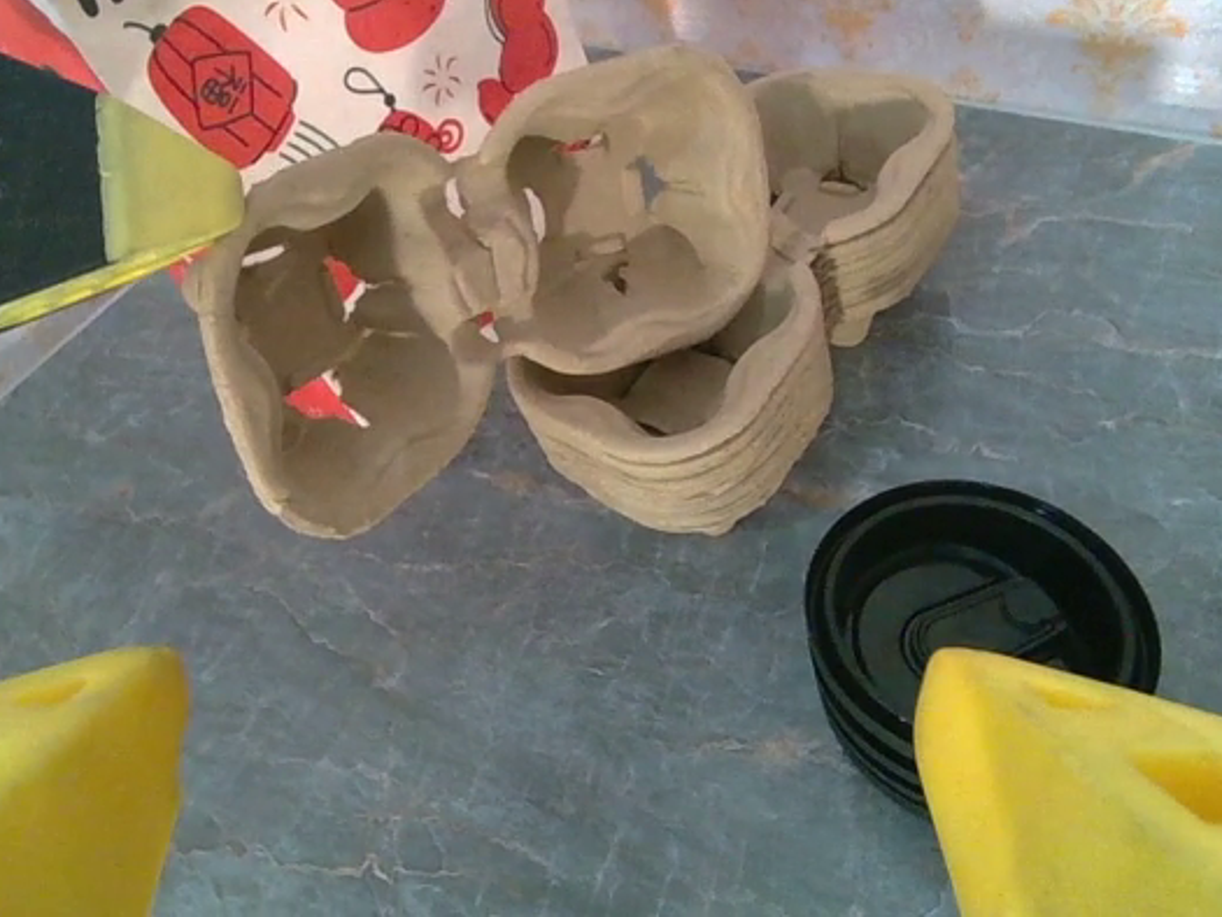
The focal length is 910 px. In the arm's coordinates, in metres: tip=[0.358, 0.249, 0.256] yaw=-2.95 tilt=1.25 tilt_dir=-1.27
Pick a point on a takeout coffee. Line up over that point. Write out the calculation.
Takeout coffee: pixel (981, 615)
Going straight down, the gripper lands: below the picture
Error right in the picture ≈ 0.070 m
Error up in the picture ≈ 0.090 m
Picture right, in the arm's axes = (cos(yaw), sin(yaw)) = (cos(-2.95), sin(-2.95)) = (-0.982, -0.190)
Picture up, in the arm's axes = (-sin(yaw), cos(yaw)) = (0.190, -0.982)
Move = error right · picture right + error up · picture up = 0.070 · (-0.982, -0.190) + 0.090 · (0.190, -0.982) = (-0.052, -0.102) m
Target = tip + move = (0.358, 0.249) + (-0.052, -0.102) = (0.306, 0.147) m
Distance to move = √((-0.052)² + (-0.102)²) = 0.114 m
Lined up already (within 0.02 m)? 0.114 ≥ 0.02, so no
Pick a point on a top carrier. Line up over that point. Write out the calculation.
Top carrier: pixel (357, 359)
Going straight down, the gripper lands: below the picture
Error right in the picture ≈ -0.089 m
Error up in the picture ≈ 0.152 m
Picture right, in the arm's axes = (cos(yaw), sin(yaw)) = (cos(-2.95), sin(-2.95)) = (-0.982, -0.190)
Picture up, in the arm's axes = (-sin(yaw), cos(yaw)) = (0.190, -0.982)
Move = error right · picture right + error up · picture up = -0.089 · (-0.982, -0.190) + 0.152 · (0.190, -0.982) = (0.116, -0.132) m
Target = tip + move = (0.358, 0.249) + (0.116, -0.132) = (0.474, 0.117) m
Distance to move = √(0.116² + (-0.132)²) = 0.176 m
Lined up already (within 0.02 m)? 0.176 ≥ 0.02, so no
